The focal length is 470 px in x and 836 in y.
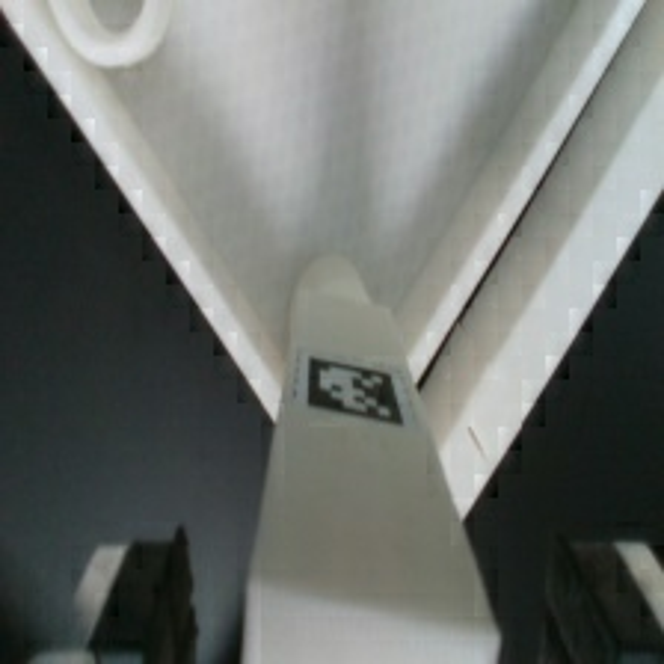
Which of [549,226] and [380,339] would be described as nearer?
[380,339]

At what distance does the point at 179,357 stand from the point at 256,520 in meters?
0.052

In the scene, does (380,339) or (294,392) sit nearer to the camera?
(294,392)

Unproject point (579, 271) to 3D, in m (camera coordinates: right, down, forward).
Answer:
(0.091, -0.012, 0.176)

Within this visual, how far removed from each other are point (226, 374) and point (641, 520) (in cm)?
21.1

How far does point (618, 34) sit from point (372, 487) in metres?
0.153

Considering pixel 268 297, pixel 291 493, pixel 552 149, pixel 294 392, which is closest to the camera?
pixel 291 493

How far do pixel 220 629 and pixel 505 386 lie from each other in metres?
0.136

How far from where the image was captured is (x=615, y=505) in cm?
23.5

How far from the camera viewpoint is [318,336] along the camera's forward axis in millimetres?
124

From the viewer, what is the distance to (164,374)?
7.37 inches

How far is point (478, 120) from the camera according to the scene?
0.189 metres

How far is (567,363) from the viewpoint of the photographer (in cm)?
21.6

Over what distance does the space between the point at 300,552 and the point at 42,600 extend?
0.185 meters

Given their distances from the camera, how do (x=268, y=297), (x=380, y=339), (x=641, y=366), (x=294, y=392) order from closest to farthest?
(x=294, y=392)
(x=380, y=339)
(x=268, y=297)
(x=641, y=366)

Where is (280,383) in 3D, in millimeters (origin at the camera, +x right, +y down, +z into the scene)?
(-21, 12, 170)

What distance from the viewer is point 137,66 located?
6.52 inches

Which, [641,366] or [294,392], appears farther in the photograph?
[641,366]

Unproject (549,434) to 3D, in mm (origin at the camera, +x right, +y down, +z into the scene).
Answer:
(100, 29, 221)

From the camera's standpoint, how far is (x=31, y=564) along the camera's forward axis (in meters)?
0.191

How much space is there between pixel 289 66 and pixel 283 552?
0.135 meters

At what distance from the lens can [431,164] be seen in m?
0.189

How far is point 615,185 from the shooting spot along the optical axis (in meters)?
0.173
